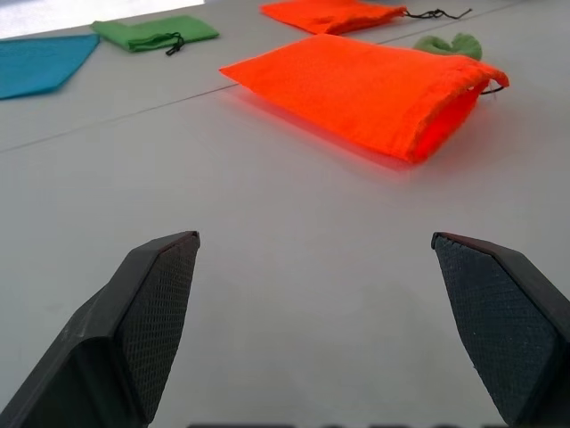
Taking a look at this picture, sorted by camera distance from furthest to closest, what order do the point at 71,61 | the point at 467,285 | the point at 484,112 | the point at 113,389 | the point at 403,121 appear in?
1. the point at 71,61
2. the point at 484,112
3. the point at 403,121
4. the point at 467,285
5. the point at 113,389

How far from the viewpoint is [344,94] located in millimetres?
262

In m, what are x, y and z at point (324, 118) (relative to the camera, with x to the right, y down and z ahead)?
(0.030, -0.070, 0.250)

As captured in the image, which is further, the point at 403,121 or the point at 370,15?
the point at 370,15

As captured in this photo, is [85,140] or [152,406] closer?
[152,406]

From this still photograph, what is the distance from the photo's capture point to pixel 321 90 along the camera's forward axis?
0.273 meters

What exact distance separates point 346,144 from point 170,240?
18.5 centimetres

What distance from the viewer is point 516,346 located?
2.65 inches

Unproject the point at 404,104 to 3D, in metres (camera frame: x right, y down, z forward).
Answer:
(0.080, -0.073, 0.229)

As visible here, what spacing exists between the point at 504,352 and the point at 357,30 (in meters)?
0.487

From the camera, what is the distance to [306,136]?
10.18 inches

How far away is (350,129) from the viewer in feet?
0.770

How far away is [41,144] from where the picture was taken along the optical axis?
27.7 cm

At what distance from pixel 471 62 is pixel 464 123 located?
0.042 m

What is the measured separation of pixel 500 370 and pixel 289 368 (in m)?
0.066

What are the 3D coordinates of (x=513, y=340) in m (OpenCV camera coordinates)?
(0.046, 0.024, 0.068)

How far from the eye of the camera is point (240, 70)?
1.020ft

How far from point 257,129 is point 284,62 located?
8.4 centimetres

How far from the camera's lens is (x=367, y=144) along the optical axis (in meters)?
0.222

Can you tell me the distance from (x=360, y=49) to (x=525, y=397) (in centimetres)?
31.1

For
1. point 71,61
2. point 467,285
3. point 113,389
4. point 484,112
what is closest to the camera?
point 113,389

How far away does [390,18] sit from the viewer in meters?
0.483

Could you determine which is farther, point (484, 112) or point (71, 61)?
point (71, 61)
